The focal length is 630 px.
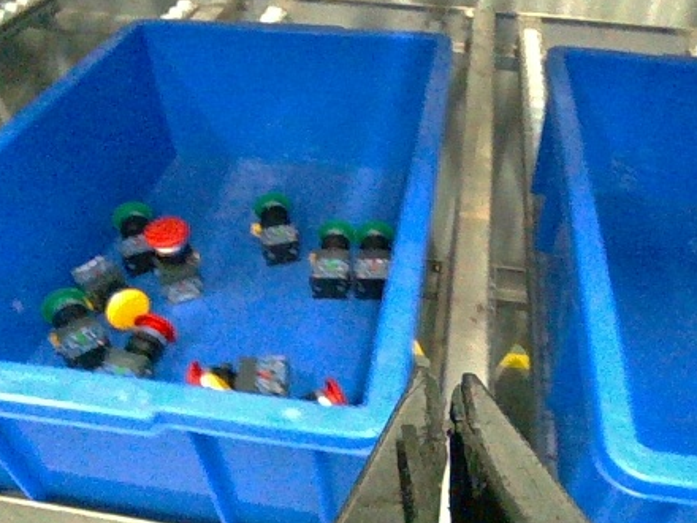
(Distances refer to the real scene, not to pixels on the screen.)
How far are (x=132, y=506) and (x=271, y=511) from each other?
0.349 ft

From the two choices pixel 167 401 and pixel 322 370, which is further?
pixel 322 370

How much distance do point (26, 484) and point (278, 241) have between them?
0.303 m

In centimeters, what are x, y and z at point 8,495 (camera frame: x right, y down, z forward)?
(-23.9, 16.4, 45.9)

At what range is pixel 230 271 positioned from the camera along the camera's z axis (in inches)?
25.15

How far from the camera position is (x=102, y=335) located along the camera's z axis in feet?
1.782

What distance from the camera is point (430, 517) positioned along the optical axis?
0.231 ft

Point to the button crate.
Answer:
(119, 390)

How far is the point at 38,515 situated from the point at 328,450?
233mm

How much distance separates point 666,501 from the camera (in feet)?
0.915

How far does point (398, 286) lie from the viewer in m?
0.383

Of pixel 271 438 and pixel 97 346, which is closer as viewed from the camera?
pixel 271 438

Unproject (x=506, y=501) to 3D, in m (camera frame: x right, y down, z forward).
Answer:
(0.018, 0.028, 0.072)

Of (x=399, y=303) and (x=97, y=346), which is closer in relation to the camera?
(x=399, y=303)

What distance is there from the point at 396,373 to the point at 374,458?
0.826 feet

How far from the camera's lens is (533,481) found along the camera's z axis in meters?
0.074

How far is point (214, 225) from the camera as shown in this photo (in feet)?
2.300

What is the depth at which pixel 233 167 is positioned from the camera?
2.607 feet
